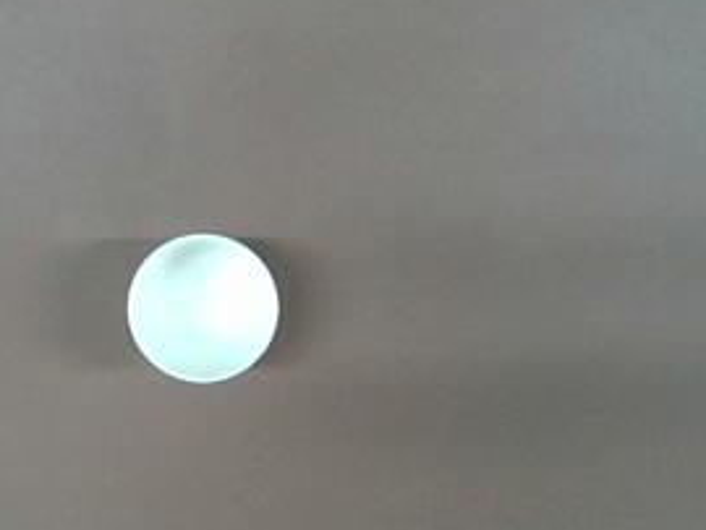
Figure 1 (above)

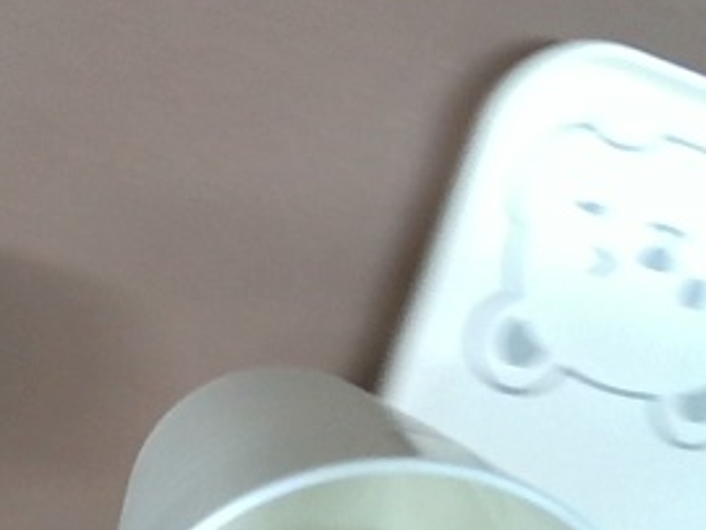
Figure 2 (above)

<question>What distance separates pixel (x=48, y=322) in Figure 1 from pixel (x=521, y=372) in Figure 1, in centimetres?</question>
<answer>Around 28.2 cm</answer>
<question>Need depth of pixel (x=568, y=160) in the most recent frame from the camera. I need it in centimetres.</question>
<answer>Around 30.1 cm</answer>
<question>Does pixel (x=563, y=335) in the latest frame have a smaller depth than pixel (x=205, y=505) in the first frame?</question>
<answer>Yes</answer>
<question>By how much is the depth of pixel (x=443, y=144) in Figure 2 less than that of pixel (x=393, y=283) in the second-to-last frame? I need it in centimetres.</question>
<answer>31.3 cm</answer>
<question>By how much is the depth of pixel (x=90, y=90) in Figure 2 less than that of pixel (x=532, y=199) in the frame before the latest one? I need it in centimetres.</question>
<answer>34.6 cm</answer>
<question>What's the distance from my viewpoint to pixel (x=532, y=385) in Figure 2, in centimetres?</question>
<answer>Around 30.9 cm</answer>
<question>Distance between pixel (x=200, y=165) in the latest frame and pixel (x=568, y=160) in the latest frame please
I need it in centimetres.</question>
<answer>Around 10.4 cm</answer>
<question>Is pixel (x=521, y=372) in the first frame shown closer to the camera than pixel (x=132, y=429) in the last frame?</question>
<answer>No</answer>
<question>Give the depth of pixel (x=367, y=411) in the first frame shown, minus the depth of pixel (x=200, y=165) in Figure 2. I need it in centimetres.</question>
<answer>33.7 cm</answer>
